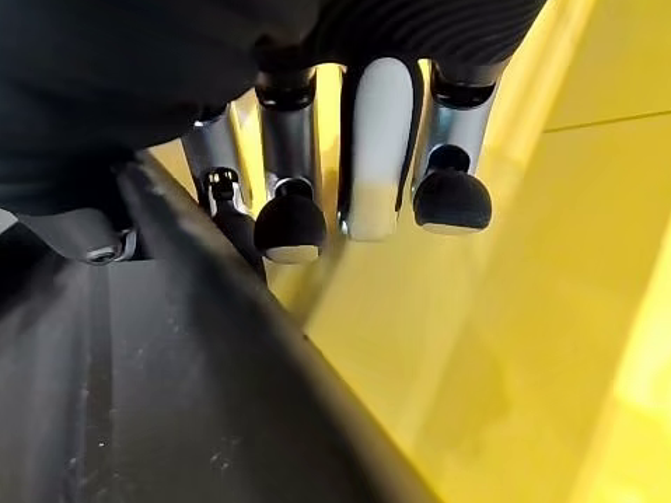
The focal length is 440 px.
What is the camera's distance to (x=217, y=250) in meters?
0.090

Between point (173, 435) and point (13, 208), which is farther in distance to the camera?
point (13, 208)

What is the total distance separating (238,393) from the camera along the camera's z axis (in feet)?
0.212

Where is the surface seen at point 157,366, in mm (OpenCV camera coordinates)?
(-31, 20, 77)

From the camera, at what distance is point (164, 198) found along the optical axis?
0.101 meters

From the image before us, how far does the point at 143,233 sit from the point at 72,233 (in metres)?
0.020

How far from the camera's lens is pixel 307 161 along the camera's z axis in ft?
0.425

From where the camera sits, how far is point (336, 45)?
87 mm

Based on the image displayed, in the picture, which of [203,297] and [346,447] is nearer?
[346,447]

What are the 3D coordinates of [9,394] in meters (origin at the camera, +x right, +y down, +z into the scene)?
(-0.077, 0.034, 0.104)

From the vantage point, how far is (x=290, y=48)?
0.095 meters

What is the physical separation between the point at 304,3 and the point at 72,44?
0.110ft

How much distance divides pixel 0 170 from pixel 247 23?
0.053m

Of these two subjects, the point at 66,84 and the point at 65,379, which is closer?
the point at 66,84

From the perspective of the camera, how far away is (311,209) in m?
0.128

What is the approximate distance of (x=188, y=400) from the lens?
6.9 cm

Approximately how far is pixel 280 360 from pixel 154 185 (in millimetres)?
58

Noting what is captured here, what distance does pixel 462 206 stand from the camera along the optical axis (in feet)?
0.399

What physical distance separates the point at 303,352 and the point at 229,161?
8.2 centimetres

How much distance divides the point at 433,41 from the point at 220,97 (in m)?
0.043

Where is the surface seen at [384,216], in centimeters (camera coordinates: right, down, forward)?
(1.4, -1.0, 12.3)
